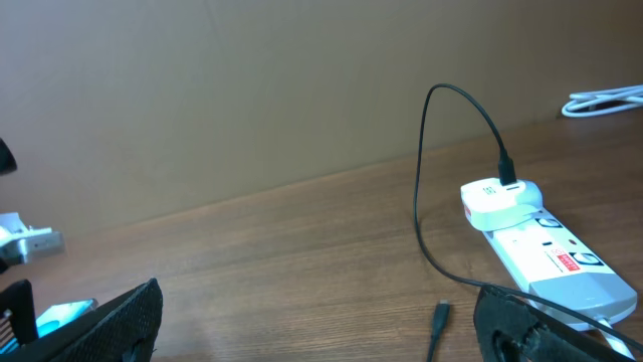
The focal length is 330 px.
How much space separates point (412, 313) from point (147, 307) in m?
0.267

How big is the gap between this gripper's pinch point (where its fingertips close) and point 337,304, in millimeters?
263

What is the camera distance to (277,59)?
0.557m

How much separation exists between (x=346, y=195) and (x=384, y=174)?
3.15 inches

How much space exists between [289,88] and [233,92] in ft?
0.342

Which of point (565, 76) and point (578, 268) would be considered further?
point (565, 76)

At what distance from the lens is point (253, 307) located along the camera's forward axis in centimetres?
37.6

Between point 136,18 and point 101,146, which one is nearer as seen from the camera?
point 136,18

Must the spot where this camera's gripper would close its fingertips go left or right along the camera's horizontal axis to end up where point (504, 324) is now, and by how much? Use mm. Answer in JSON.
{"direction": "right", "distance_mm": 46}

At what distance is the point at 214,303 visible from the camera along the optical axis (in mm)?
405

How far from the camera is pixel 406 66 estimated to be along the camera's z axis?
0.542m

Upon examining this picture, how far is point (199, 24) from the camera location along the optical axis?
0.543 m

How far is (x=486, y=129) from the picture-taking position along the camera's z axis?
1.892 feet

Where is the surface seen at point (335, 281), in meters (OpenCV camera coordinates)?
(0.019, 0.115, 0.372)

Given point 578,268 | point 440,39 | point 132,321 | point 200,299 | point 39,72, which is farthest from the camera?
point 39,72

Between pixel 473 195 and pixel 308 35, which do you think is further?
pixel 308 35

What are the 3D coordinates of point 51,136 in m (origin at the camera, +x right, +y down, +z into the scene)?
(-0.558, -0.091, 0.674)

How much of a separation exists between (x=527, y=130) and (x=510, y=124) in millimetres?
32

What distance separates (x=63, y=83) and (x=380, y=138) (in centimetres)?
61.1

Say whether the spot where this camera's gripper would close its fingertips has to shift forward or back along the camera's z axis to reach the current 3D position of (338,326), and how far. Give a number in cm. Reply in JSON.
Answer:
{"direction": "forward", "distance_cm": 22.0}

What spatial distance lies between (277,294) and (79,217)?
2.138ft

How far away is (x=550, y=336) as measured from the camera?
0.215ft

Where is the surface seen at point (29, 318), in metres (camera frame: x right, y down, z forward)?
(-0.243, 0.116, 0.272)

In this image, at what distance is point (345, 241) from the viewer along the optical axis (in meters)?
0.433

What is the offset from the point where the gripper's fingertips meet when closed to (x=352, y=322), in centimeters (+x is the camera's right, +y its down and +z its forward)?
(3.3, 10.2, 21.8)

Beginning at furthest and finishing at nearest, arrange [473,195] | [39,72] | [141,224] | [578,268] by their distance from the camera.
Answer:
[141,224] → [39,72] → [473,195] → [578,268]

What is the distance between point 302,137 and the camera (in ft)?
2.031
